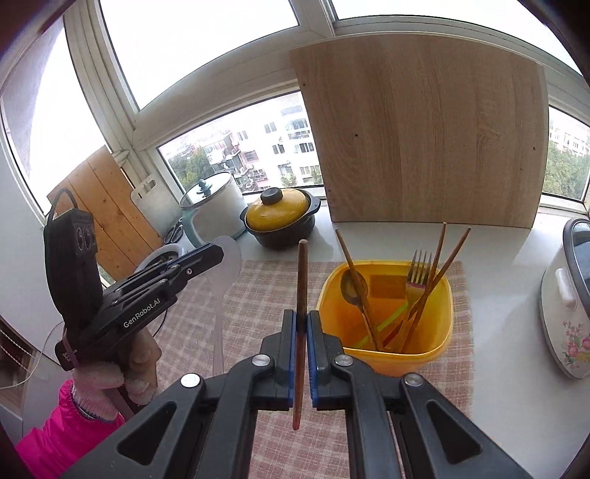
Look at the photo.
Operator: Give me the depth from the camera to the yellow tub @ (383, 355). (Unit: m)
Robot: About 0.180 m from the camera.
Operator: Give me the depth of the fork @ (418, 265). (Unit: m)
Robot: About 0.231 m from the camera.
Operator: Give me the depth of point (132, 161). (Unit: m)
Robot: About 0.616 m from the camera.
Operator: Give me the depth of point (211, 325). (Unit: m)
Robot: About 0.437 m from the camera.
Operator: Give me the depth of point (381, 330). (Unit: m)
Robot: About 0.292 m from the camera.
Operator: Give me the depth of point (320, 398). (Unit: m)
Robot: About 0.065 m from the camera.
